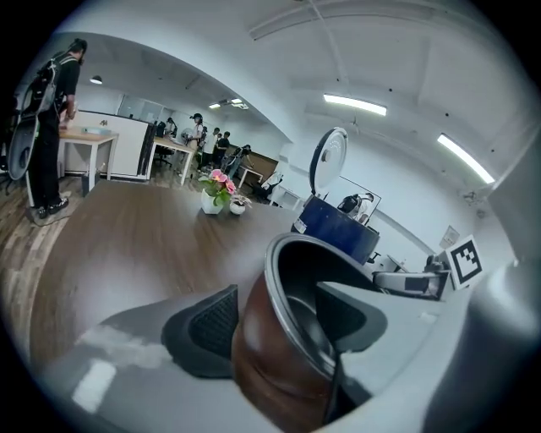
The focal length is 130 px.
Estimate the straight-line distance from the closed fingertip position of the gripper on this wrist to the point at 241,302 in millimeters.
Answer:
147

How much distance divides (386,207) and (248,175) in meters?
4.555

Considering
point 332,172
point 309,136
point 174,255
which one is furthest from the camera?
point 309,136

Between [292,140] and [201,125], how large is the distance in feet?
8.399

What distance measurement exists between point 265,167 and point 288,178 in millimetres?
1050

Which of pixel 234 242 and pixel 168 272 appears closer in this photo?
pixel 168 272

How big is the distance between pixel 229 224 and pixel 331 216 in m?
0.317

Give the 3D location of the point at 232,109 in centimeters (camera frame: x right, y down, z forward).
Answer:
(-188.8, -502.1, 450.4)

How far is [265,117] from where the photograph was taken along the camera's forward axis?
2607 mm

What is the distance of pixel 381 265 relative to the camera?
2.528 metres

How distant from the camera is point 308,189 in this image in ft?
11.728

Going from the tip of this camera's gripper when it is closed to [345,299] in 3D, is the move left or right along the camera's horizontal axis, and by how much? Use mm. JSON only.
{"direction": "right", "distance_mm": 32}

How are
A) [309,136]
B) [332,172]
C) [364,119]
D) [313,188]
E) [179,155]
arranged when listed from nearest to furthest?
[313,188] → [332,172] → [364,119] → [179,155] → [309,136]

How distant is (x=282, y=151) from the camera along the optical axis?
3.788 meters

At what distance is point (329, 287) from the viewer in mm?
75

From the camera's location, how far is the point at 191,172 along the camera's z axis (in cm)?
274.5

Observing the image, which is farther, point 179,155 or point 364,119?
point 179,155

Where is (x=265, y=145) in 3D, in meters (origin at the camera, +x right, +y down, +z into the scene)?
(-0.329, -2.736, 4.238)

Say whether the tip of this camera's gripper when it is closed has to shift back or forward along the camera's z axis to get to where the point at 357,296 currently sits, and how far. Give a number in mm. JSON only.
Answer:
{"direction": "back", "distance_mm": 51}

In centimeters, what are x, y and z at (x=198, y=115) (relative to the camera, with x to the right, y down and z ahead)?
(-168.9, -233.1, 208.2)

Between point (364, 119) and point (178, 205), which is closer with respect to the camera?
point (178, 205)

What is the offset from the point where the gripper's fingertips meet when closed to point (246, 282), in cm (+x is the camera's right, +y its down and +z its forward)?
(-6.7, 7.4, 13.8)

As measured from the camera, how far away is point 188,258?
22.2 centimetres

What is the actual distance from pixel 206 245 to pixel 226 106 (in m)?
6.688

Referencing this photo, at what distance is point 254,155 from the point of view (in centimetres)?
456.9

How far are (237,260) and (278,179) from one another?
3.634m

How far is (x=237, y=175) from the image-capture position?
4835 mm
